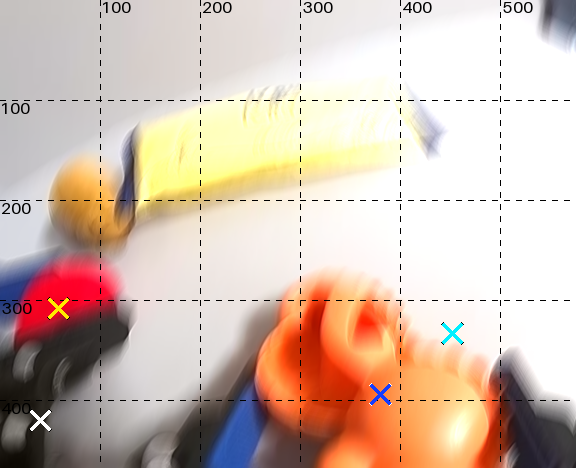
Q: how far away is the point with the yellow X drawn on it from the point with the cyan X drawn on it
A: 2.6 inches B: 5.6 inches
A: B
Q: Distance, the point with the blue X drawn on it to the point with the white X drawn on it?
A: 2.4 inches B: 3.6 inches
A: B
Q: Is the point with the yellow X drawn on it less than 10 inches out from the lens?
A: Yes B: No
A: A
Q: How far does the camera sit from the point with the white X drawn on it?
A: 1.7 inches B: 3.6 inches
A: B
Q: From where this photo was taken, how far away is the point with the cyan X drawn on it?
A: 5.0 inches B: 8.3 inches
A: A
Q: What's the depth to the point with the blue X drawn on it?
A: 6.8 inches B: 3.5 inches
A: B
